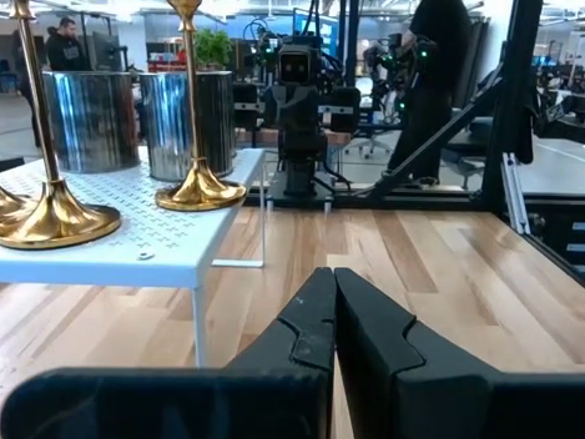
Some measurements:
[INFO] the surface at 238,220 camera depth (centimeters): 69.2
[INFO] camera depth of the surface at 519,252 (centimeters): 55.8
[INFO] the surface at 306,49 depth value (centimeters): 57.0
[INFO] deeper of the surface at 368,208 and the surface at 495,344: surface at 368,208
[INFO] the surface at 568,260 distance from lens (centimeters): 77.3
